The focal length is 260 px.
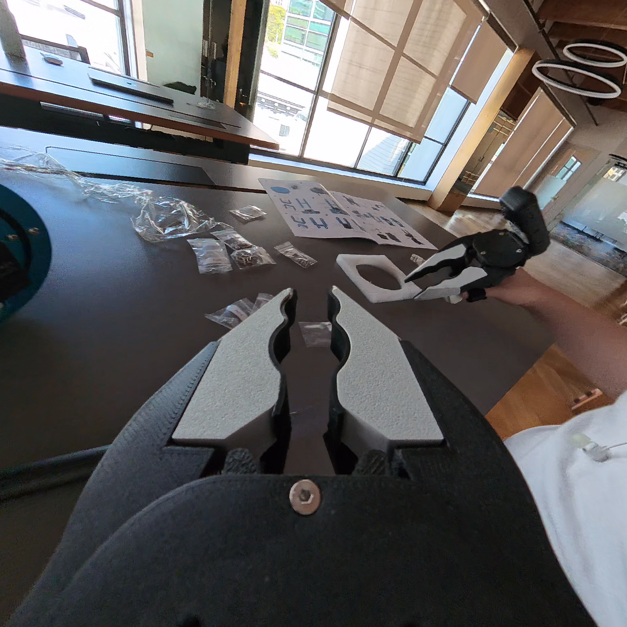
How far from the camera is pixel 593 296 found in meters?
4.41

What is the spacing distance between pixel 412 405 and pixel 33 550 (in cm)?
20.5

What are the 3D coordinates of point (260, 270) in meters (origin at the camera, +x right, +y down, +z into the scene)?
(-0.076, -0.061, 0.376)

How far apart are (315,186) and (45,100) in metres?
0.97

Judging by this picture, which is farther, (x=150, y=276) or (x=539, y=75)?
(x=539, y=75)

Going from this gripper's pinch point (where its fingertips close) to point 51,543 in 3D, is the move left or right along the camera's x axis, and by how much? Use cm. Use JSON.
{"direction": "left", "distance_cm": 13.7}

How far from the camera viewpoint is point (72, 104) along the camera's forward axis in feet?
2.96

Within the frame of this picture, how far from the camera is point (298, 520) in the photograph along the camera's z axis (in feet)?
0.15

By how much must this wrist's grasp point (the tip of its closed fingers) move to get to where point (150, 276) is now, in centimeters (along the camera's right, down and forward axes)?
(-18.6, -2.8, 14.8)

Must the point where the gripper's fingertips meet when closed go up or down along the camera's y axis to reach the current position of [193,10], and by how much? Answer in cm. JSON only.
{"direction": "up", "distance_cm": 232.1}

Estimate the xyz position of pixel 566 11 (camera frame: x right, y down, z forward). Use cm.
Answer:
(379.3, -452.8, 395.0)

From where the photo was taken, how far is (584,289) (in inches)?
177.55

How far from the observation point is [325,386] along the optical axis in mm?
265

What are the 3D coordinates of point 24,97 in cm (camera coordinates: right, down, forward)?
(-91.8, -68.9, 83.7)

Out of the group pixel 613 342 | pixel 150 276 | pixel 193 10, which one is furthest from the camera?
pixel 193 10

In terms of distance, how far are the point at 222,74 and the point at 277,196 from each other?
8.862ft

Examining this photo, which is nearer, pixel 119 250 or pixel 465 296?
pixel 119 250

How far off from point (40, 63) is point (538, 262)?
6.30m

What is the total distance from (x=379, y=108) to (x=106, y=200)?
4944mm

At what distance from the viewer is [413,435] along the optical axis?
65 mm

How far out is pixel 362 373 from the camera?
0.08 m

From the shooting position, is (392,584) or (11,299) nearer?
(392,584)

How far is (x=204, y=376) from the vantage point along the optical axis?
0.08 m

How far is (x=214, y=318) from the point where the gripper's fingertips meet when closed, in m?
0.17

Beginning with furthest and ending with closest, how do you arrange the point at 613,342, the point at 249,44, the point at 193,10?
the point at 249,44 > the point at 193,10 > the point at 613,342

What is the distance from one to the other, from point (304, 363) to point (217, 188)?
463mm

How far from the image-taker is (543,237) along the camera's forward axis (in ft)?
1.15
